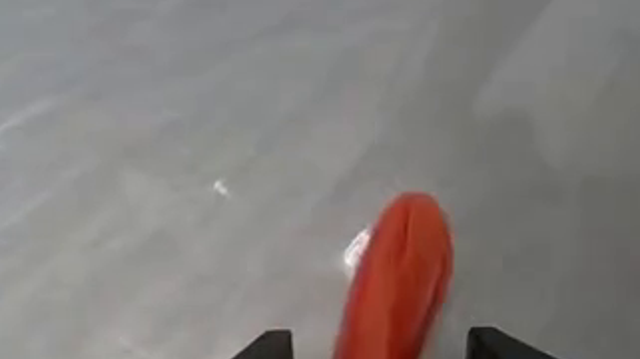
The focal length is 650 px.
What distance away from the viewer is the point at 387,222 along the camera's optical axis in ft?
0.401

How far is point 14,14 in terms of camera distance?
14.9 centimetres

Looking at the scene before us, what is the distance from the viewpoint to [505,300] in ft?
0.388

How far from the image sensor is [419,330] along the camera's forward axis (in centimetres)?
11.0

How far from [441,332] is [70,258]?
0.222 feet

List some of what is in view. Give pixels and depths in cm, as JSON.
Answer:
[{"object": "slim red chili", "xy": [383, 352], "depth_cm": 10.5}]

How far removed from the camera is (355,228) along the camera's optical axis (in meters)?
0.124

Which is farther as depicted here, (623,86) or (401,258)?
(623,86)

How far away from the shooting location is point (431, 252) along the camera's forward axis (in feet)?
0.385

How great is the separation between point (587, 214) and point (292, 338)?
0.068m

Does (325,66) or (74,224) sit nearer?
(74,224)

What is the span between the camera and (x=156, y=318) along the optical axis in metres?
0.109

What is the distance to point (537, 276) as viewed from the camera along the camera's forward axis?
0.122m

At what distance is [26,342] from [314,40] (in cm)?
9.0

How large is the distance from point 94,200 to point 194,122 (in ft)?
0.087

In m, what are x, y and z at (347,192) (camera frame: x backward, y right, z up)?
(-0.129, 0.006, -0.003)

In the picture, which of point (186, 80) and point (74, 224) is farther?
point (186, 80)

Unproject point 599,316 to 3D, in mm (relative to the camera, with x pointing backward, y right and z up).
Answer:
(-118, 52, -26)
